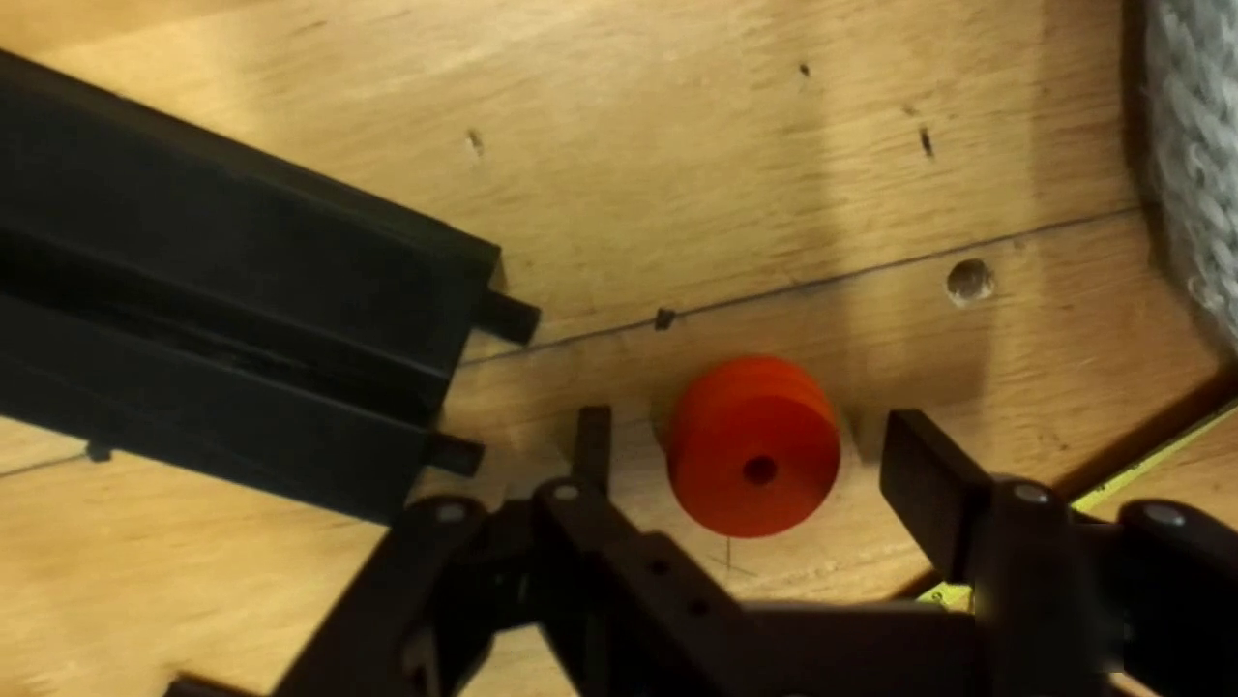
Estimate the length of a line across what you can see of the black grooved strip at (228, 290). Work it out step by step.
Real size ≈ 6.7 cm
Opposite edges: (162, 461), (280, 159)
Size in the image = √((280 - 162)² + (461 - 159)²) = 324 px
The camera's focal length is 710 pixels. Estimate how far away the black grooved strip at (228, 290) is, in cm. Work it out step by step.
Distance = focal length · real size / size in the image = 710 · 6.7 / 324 = 14.7 cm
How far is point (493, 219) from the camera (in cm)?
14.2
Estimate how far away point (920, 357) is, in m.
0.163
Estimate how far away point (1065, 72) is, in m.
0.140
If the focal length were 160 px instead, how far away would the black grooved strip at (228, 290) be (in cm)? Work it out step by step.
Distance = focal length · real size / size in the image = 160 · 6.7 / 324 = 3.3 cm
